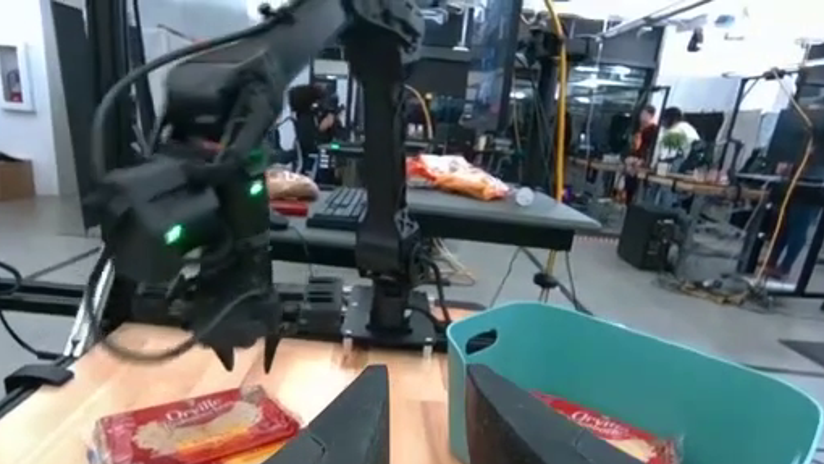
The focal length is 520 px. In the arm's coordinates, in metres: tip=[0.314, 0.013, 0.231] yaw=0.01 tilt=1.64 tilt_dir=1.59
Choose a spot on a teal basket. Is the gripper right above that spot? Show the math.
Teal basket: at (744, 421)
Going straight down, the gripper lands: below the image
Offset right in the image ≈ 0.310 m
Offset up in the image ≈ 0.286 m
Image right, in the arm's axes = (cos(yaw), sin(yaw)) = (cos(0.01), sin(0.01)) = (1.000, 0.010)
Image up, in the arm's axes = (-sin(yaw), cos(yaw)) = (-0.010, 1.000)
Move = offset right × image right + offset up × image up = 0.310 × (1.000, 0.010) + 0.286 × (-0.010, 1.000) = (0.307, 0.289) m
New position = tip + move = (0.314, 0.013) + (0.307, 0.289) = (0.621, 0.302) m
Distance to move = √(0.307² + 0.289²) = 0.422 m
Lined up (within 0.02 m)? 0.422 ≥ 0.02, so no
